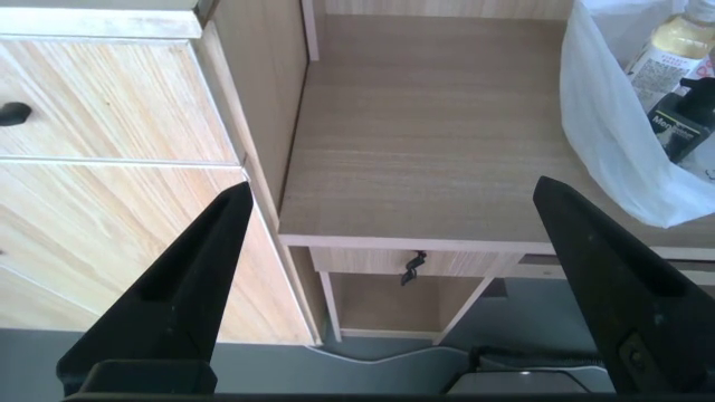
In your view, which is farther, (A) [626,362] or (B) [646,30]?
(B) [646,30]

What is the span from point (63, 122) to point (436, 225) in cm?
38.3

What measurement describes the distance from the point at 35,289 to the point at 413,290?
85.0 centimetres

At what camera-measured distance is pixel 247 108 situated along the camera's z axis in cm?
32.8

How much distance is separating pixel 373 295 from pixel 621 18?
0.787 metres

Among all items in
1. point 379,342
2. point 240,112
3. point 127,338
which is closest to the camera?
point 127,338

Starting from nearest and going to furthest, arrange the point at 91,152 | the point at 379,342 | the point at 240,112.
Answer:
the point at 240,112 < the point at 91,152 < the point at 379,342

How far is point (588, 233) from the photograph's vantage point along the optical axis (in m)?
0.101

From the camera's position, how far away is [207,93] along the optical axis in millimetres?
275

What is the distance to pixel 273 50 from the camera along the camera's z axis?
1.326ft

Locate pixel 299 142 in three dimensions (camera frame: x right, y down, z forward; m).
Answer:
(-0.081, -0.096, 0.517)

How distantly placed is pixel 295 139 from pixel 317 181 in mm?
81

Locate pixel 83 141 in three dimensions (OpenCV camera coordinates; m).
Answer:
(-0.246, -0.063, 0.327)

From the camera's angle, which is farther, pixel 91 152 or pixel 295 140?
pixel 295 140

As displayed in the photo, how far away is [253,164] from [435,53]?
0.421 meters

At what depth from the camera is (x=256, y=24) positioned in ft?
1.123

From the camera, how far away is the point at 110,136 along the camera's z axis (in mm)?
321

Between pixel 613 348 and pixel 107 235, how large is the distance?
1.832 ft

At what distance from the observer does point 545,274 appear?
55.9 centimetres

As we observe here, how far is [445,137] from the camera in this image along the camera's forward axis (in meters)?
0.526

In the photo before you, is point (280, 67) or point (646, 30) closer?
point (280, 67)

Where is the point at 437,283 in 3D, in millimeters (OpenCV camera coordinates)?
(224, 204, 1035)

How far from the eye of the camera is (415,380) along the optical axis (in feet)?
3.350
